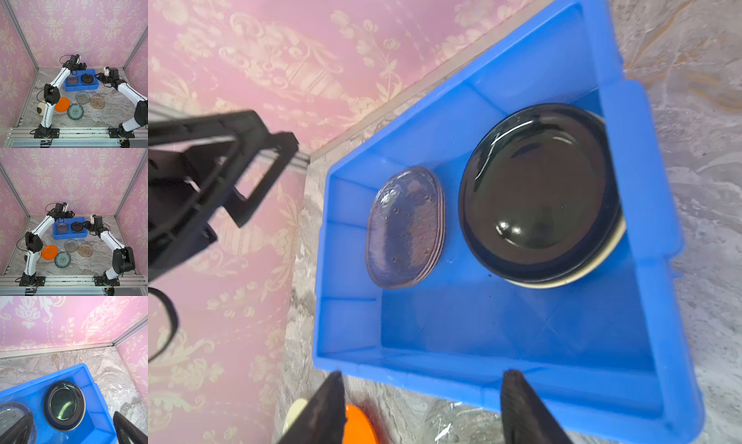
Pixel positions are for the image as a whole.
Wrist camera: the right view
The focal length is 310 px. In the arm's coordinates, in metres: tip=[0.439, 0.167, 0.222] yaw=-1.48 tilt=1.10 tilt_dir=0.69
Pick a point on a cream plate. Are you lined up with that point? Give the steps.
Cream plate: at (604, 249)
Spot straight below the gripper: (626, 357)
Offset right in the picture ≈ 0.007 m, ignoring height (the point only appears left of the landing spot because of the viewpoint)
Offset up in the picture ≈ 0.069 m
Picture right, in the arm's axes = (cos(yaw), sin(yaw)) = (cos(-1.48), sin(-1.48)) = (0.091, -0.996)
Picture up, in the arm's axes = (-sin(yaw), cos(yaw)) = (0.996, 0.091)
Move = offset right · picture right + offset up · picture up = 0.007 · (0.091, -0.996) + 0.069 · (0.996, 0.091) = (0.069, -0.001) m
New position = tip + move = (0.439, 0.167) + (0.069, -0.001) = (0.508, 0.166) m
Distance to move = √(0.069² + (-0.001)²) = 0.069 m
Lined up (within 0.02 m)? 0.069 ≥ 0.02, so no
